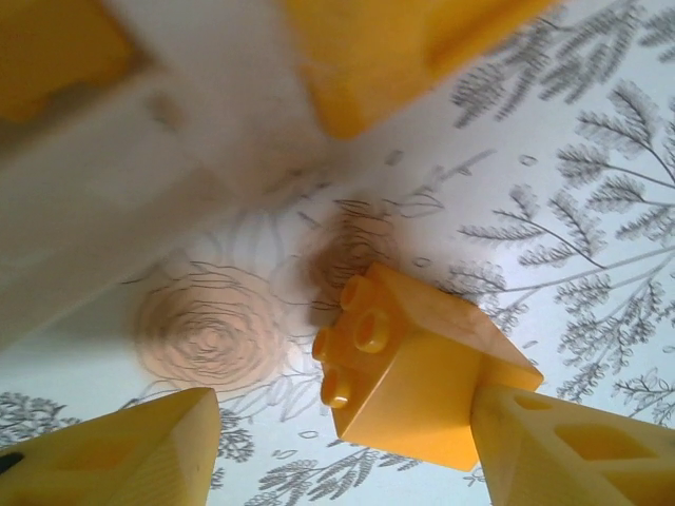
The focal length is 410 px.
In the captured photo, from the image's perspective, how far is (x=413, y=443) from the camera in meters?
0.092

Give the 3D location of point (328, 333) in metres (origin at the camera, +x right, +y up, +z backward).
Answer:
(-0.003, -0.020, -0.102)

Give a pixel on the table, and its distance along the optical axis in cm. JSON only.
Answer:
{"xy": [591, 157], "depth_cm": 10.9}

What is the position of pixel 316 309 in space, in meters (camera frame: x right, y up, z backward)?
(-0.007, -0.015, -0.112)

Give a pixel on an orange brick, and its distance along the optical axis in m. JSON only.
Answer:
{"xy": [417, 369], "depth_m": 0.084}

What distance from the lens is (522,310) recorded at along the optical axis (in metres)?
0.125

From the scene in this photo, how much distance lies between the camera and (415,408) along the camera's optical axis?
8.8 cm

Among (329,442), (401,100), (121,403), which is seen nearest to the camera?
(401,100)

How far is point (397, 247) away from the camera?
0.356 ft

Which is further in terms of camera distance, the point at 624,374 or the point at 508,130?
the point at 624,374

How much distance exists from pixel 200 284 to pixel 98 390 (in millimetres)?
42

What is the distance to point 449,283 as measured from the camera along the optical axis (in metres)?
0.116

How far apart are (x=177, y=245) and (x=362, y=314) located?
0.047 metres

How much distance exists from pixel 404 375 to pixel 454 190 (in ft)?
0.160

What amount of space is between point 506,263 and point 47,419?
0.133 meters

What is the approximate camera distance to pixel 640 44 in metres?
0.099

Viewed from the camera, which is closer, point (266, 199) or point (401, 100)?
point (401, 100)

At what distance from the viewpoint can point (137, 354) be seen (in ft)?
0.351

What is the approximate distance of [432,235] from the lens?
0.358 ft
